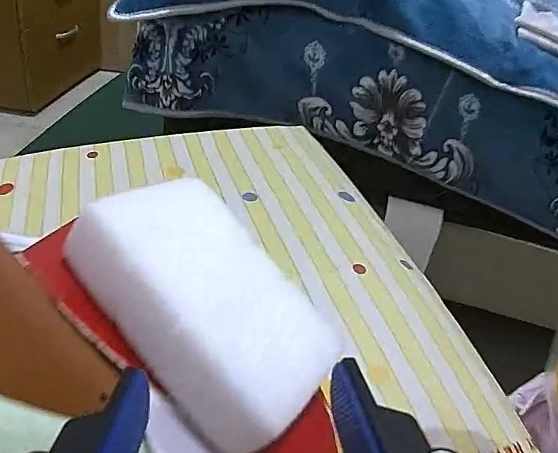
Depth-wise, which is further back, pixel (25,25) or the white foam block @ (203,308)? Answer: Pixel (25,25).
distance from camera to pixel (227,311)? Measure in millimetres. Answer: 154 millimetres.
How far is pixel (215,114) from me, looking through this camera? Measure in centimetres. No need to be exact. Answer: 57 centimetres.
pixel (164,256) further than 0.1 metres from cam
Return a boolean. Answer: True
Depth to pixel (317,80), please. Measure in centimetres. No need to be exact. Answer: 52 centimetres.
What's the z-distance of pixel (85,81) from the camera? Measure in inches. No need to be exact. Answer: 57 inches.
